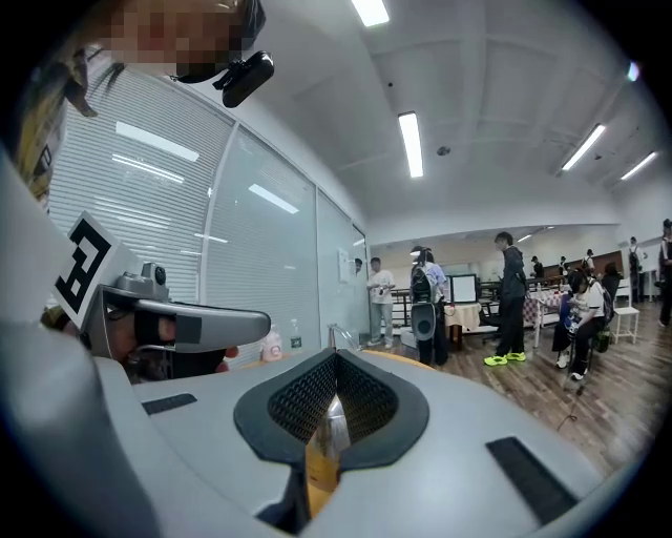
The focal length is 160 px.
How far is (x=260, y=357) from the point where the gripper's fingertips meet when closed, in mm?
919

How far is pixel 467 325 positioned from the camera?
1.787 meters

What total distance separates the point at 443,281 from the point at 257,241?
2.013 metres

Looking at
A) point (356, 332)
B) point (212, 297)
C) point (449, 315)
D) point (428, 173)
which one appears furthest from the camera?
point (428, 173)

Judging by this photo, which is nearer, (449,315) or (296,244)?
(296,244)

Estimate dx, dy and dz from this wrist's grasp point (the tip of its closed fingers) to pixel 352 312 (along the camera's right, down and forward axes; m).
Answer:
(0.245, 0.595, 2.296)

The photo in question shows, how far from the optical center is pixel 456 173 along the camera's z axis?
9.157 feet

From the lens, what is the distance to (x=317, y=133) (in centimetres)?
188.5

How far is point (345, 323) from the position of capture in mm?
2150

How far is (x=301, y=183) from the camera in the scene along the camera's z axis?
4.994ft

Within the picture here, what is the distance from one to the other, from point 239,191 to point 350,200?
2.197m

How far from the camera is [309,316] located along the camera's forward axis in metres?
1.446

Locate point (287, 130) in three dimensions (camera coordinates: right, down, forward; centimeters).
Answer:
(-52.9, -149.1, 132.8)

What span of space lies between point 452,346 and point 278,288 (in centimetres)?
287.0

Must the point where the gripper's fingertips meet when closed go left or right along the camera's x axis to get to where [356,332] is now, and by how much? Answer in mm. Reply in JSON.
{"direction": "right", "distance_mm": 329}

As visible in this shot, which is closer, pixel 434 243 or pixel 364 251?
pixel 364 251

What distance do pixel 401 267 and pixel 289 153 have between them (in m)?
5.119

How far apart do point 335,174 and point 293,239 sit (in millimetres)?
1596

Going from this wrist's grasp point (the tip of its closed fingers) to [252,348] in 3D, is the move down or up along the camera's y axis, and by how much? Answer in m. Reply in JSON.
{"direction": "down", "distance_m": 0.443}

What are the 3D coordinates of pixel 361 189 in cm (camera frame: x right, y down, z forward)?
(60.1, -196.2, 357.5)

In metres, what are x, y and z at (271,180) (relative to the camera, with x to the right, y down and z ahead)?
(-0.540, -0.747, 1.154)

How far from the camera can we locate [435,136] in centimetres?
203.5

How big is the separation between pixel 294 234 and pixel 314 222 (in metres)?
0.388

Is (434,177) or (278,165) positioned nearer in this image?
(278,165)

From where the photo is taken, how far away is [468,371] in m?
1.369

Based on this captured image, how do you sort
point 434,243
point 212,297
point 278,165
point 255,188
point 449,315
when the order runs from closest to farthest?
point 212,297 < point 255,188 < point 278,165 < point 449,315 < point 434,243

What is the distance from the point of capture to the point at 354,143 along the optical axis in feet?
7.528
